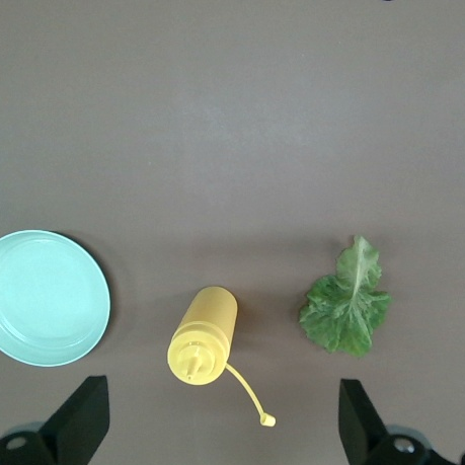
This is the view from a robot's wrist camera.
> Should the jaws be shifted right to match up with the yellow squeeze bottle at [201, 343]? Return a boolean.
false
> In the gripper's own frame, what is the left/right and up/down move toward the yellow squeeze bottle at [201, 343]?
1.6 in to the left; 2.6 in down
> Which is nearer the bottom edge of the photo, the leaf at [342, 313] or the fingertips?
the fingertips
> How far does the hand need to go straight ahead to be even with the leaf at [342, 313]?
14.7 in
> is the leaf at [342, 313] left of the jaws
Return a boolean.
false
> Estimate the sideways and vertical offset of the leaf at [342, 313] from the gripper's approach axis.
5.4 in to the right; 3.1 in down
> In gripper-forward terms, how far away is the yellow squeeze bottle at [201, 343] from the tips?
8.9 in
